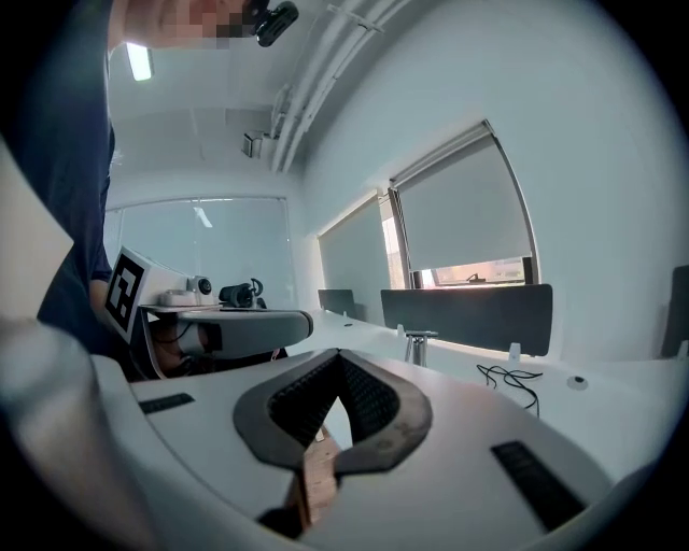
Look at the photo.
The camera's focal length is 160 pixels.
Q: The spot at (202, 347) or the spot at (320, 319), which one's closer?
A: the spot at (202, 347)
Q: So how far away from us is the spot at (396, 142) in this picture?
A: 2.7 feet
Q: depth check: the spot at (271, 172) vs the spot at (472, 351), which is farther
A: the spot at (271, 172)
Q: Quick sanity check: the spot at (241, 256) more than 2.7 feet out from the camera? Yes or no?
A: yes
